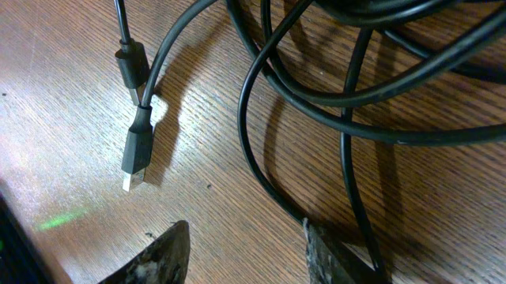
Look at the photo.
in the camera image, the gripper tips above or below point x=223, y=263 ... above
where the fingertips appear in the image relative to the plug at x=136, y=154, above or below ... below
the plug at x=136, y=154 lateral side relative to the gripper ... left
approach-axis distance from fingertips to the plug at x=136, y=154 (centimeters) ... 4
